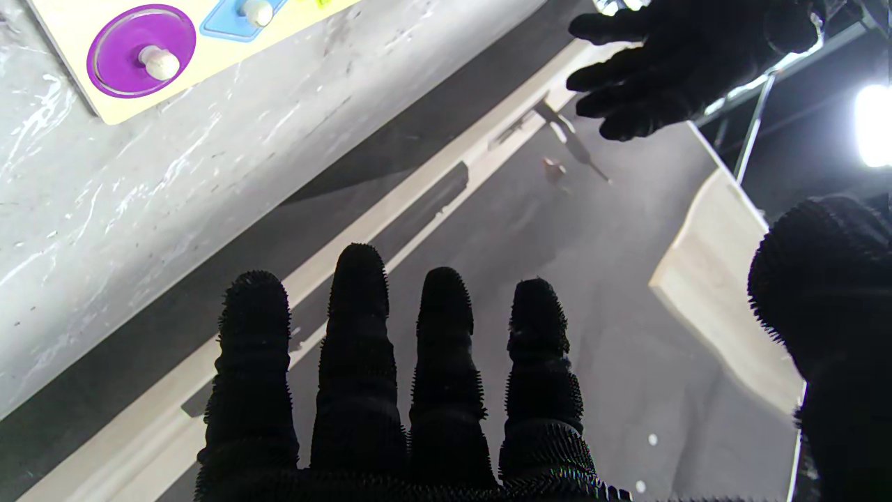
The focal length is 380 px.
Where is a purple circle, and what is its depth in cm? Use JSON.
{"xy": [141, 51], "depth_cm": 16.3}
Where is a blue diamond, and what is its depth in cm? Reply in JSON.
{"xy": [237, 20], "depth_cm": 19.2}
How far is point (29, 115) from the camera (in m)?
0.152
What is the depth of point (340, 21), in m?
0.278
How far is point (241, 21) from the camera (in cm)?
19.5
